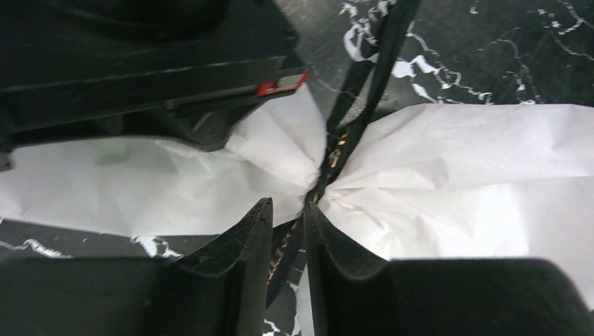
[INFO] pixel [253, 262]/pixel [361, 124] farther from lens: pixel [361, 124]
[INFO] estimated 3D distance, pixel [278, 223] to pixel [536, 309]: 0.15 m
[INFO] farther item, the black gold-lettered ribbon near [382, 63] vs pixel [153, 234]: the black gold-lettered ribbon near [382, 63]
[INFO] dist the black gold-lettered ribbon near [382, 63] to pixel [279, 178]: 0.10 m
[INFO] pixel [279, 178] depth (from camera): 0.17 m
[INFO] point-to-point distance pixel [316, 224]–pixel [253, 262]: 0.03 m
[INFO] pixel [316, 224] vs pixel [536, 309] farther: pixel [316, 224]
